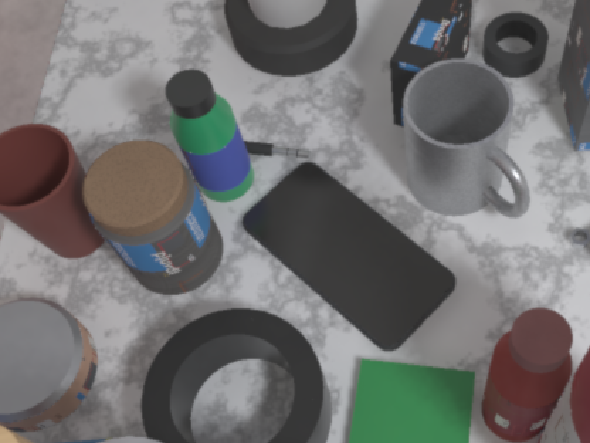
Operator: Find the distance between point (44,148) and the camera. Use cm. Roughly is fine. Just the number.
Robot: 57
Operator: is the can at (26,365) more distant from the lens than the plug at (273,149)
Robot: no
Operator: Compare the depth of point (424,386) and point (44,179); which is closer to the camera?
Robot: point (424,386)
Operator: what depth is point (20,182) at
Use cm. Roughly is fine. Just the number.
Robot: 58
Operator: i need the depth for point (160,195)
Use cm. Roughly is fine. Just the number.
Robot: 49
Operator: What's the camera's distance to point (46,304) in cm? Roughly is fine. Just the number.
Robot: 55
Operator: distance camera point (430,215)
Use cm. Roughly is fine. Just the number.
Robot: 57
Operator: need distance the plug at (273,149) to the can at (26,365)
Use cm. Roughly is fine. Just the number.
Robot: 23
